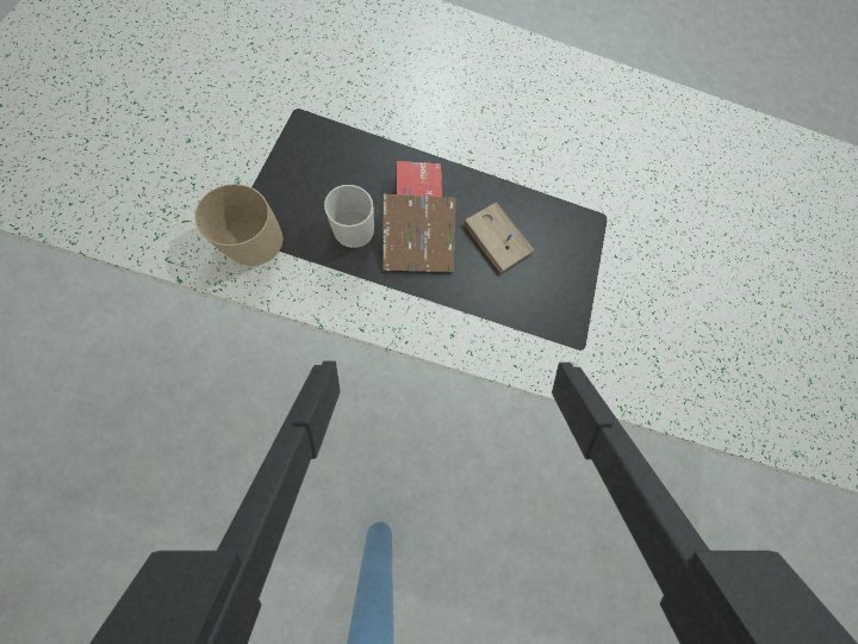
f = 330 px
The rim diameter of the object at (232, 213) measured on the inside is 82 millimetres.
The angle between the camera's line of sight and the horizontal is 74 degrees.
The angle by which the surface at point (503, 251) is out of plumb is 87 degrees.
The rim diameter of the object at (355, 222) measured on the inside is 58 millimetres.
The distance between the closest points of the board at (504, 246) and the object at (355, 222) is 137 millimetres.
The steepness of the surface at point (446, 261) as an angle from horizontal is 22 degrees.
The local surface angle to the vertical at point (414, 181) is 90 degrees.
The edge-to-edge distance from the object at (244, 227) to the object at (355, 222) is 67 millimetres.
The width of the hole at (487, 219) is 16 millimetres.
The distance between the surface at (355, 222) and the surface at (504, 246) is 226 millimetres.
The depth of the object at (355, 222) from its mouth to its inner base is 57 millimetres.
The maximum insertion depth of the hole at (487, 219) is 4 millimetres.
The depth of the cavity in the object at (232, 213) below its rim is 62 millimetres.
